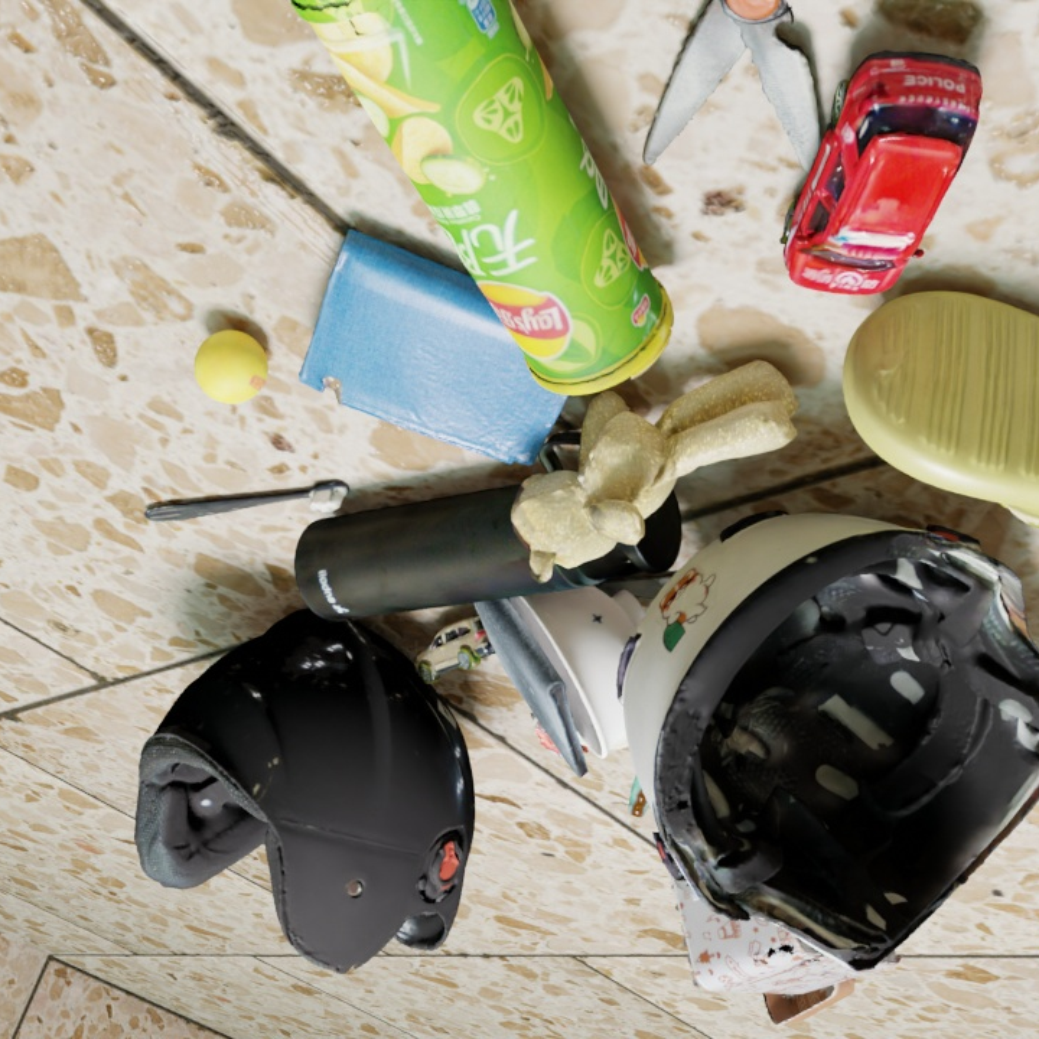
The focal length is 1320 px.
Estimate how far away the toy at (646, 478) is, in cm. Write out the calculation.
Opposite edges: (517, 536), (775, 368)
Actual span ~ 15.3 cm
Span in pixels = sqrt((775 - 517)**2 + (536 - 368)**2) = 308 px
Depth = focal length * actual span / span in pixels = 1320 * 15.3 / 308 = 65.6 cm
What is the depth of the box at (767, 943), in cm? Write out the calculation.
Opposite edges: (657, 837), (858, 975)
Actual span ~ 16.7 cm
Span in pixels = sqrt((858 - 657)**2 + (975 - 837)**2) = 244 px
Depth = focal length * actual span / span in pixels = 1320 * 16.7 / 244 = 90.3 cm
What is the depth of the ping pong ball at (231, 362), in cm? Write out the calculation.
Opposite edges: (230, 328), (231, 405)
Actual span ~ 4.2 cm
Span in pixels = sqrt((231 - 230)**2 + (405 - 328)**2) = 77 px
Depth = focal length * actual span / span in pixels = 1320 * 4.2 / 77 = 72.0 cm
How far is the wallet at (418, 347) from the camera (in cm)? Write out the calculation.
Opposite edges: (320, 304), (566, 401)
Actual span ~ 13.4 cm
Span in pixels = sqrt((566 - 320)**2 + (401 - 304)**2) = 264 px
Depth = focal length * actual span / span in pixels = 1320 * 13.4 / 264 = 67.0 cm
